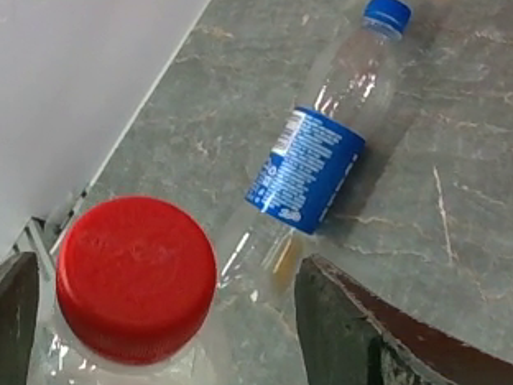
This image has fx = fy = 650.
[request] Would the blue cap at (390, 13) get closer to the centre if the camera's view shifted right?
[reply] Yes
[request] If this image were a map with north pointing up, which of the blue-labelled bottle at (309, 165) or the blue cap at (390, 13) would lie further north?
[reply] The blue cap
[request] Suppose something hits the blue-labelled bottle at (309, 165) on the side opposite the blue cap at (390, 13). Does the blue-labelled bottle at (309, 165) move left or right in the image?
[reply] Right
